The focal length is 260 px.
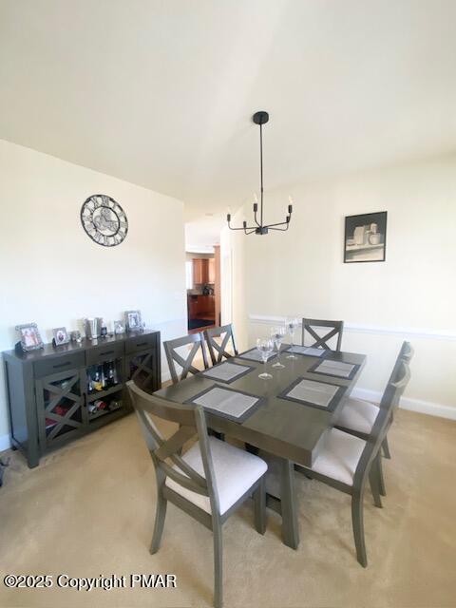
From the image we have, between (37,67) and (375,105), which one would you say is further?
(375,105)

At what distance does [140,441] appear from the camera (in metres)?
2.30

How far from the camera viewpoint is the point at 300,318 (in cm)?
342

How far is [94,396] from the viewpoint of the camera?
2.41 m

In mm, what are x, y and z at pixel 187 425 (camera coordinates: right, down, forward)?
(-156, 469, 1005)

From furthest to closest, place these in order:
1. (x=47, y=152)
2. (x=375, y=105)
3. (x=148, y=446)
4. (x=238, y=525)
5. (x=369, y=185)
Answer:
1. (x=369, y=185)
2. (x=47, y=152)
3. (x=375, y=105)
4. (x=238, y=525)
5. (x=148, y=446)

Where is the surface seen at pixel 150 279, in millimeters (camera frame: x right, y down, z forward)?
(-1023, -320, 3434)

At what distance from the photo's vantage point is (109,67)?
1463 mm

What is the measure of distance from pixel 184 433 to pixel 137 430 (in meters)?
1.64

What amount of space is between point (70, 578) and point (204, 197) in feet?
12.4

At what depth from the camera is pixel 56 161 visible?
245cm

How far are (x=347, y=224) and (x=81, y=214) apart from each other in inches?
114

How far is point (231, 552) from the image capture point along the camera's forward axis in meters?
1.36

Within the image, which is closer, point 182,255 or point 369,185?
point 369,185

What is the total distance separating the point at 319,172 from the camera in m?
2.93

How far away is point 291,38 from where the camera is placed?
4.25 ft

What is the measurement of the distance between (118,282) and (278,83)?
2.43 metres

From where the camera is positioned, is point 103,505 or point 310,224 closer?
point 103,505

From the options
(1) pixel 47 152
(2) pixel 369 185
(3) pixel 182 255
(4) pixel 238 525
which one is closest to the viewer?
(4) pixel 238 525

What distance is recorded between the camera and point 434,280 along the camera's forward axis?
263 cm

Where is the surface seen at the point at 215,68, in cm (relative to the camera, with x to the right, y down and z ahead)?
(-7, -134, 148)

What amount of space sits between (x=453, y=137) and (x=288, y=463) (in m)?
2.90

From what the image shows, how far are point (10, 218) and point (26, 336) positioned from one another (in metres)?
1.01
